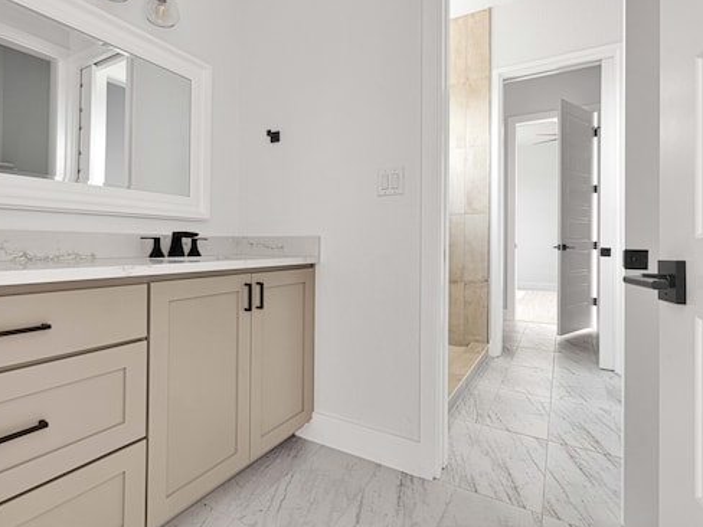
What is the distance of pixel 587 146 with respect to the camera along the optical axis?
160 inches

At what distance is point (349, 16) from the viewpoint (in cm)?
179

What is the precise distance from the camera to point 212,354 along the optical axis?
1367 mm

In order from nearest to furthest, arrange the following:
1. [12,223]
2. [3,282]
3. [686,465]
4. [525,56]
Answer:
[686,465], [3,282], [12,223], [525,56]

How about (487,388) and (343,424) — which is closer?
(343,424)

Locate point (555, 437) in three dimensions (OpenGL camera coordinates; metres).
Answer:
(1.00, -0.85, -2.04)

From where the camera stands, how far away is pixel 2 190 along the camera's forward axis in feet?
3.94

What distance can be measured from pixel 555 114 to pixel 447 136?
12.1 feet

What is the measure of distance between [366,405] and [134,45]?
188cm

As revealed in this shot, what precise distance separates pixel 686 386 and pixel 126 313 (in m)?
1.24

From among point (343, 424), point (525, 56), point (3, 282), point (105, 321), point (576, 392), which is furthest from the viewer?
point (525, 56)

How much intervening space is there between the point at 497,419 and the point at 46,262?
7.35ft

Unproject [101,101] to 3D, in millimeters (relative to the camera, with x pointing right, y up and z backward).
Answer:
(-1014, 657, -1496)

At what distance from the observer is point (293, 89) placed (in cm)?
194

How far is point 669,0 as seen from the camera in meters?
0.70

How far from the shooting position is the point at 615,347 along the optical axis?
3.06 metres

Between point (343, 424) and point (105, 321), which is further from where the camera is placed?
point (343, 424)

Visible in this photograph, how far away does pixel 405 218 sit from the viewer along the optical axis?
1.70 metres

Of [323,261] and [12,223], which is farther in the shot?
[323,261]

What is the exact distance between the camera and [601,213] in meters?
3.16

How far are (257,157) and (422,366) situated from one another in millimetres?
1344

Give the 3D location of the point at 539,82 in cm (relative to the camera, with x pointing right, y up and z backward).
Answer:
(220, 214, -467)

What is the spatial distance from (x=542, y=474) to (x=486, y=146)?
97.1 inches
